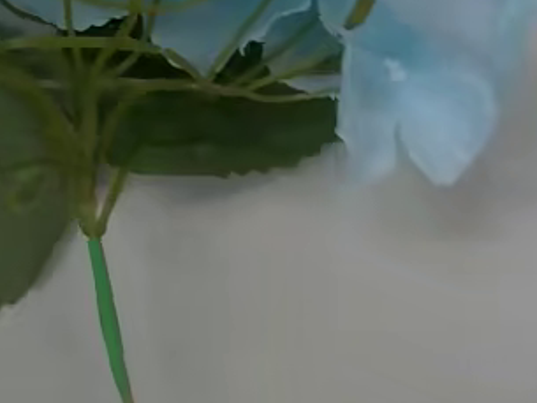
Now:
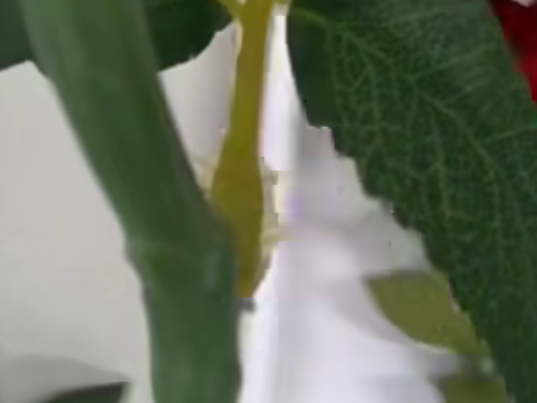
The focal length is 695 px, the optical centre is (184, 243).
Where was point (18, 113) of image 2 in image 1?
out of view
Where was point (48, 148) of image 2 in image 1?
out of view
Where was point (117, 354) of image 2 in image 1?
out of view
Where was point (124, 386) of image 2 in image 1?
out of view
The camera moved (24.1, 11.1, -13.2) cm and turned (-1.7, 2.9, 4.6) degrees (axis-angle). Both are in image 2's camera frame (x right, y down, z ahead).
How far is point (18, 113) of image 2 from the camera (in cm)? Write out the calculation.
Same point in image 1: out of view, so can't triangulate
Estimated depth ≈ 31.8 cm
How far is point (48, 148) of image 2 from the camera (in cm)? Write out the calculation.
Same point in image 1: out of view, so can't triangulate
Estimated depth ≈ 32.0 cm
